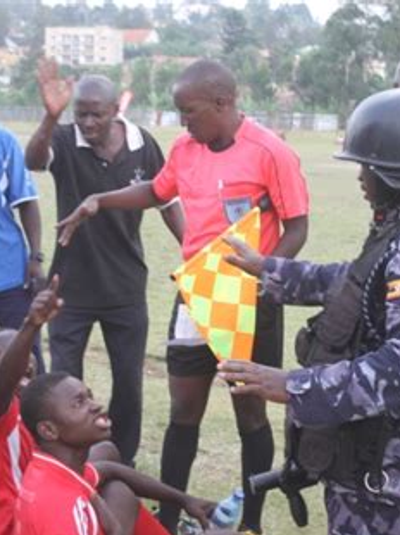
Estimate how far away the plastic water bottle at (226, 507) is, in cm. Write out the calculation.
Edges: (235, 488), (235, 527)
Actual size ≈ 15.3 cm
Size in pixels = 527 − 488 = 39 px
Focal length ≈ 1120 px
Distance = focal length × actual size / size in pixels = 1120 × 15.3 / 39 = 439.4 cm
